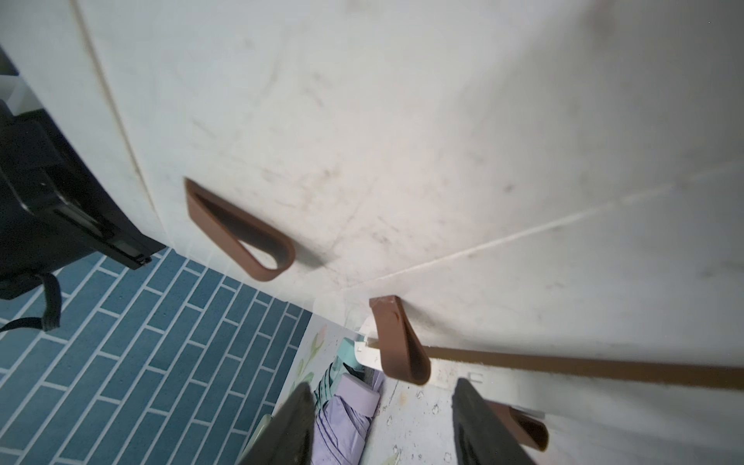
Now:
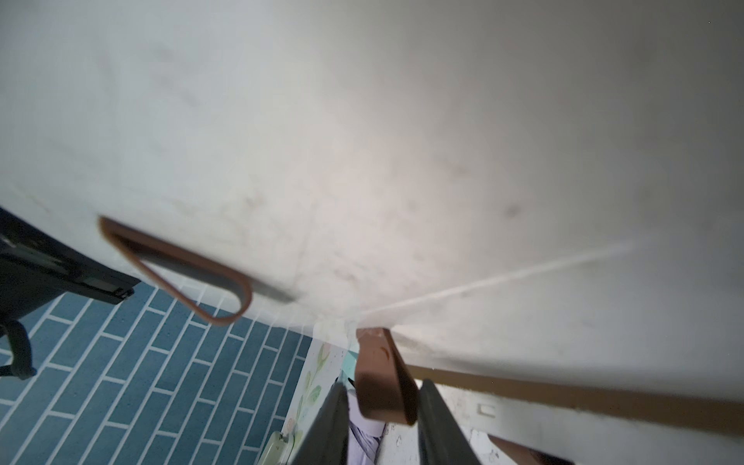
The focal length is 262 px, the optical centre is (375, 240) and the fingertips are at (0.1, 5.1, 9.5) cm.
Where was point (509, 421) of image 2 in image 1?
[493, 385]
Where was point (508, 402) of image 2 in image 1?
[494, 370]
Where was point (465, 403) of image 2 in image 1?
[457, 373]
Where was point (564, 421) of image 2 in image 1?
[542, 384]
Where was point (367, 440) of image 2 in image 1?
[360, 419]
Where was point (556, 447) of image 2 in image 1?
[533, 405]
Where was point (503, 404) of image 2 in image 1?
[490, 371]
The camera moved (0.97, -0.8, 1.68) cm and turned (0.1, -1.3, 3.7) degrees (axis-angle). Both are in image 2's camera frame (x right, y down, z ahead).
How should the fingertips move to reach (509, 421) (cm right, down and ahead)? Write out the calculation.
Same point in image 1: (493, 385)
Lens distortion: small
Corrected for the turn = (493, 385) rotated by (-0.1, 1.3, -3.7) degrees = (510, 379)
Disparity in y = 379 - 421 = -42 px
Pixels from centre = 379 - 240 = 139 px
Depth = (focal length * move down - pixels from centre * move ahead) / disparity = (262 * (-0.8) - 139 * 1.68) / (-42) = (-209.6 - 233.52) / (-42) = -443.12 / (-42) = 10.6 cm
Right of the camera ~ 5.4 cm
Down from the camera ~ 6.8 cm
From the fingertips = (right, down, depth) - fingertips = (5.4, 6.8, 10.6) - (0.1, 5.1, 9.5) = (5.3, 1.7, 1.1) cm
Between the fingers? no
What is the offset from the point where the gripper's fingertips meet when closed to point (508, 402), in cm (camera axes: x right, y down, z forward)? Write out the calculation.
Same point in image 1: (494, 370)
Lens distortion: small
Corrected for the turn = (494, 370) rotated by (-0.1, 1.3, -3.7) degrees = (510, 364)
Disparity in y = 364 - 402 = -38 px
Pixels from centre = 364 - 240 = 124 px
Depth = (focal length * move down - pixels from centre * move ahead) / disparity = (262 * (-0.8) - 124 * 1.68) / (-38) = (-209.6 - 208.32) / (-38) = -417.92 / (-38) = 11.0 cm
Right of the camera ~ 5.6 cm
Down from the camera ~ 6.3 cm
From the fingertips = (right, down, depth) - fingertips = (5.6, 6.3, 11.0) - (0.1, 5.1, 9.5) = (5.5, 1.2, 1.5) cm
Between the fingers? no
